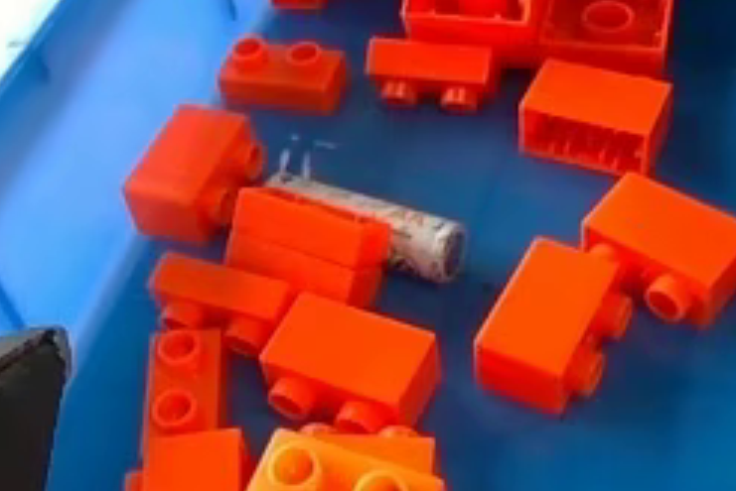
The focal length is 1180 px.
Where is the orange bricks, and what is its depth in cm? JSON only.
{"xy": [561, 7], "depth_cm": 27.5}
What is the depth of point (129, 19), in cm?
25.6
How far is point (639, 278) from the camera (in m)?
0.231
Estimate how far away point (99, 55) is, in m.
0.247
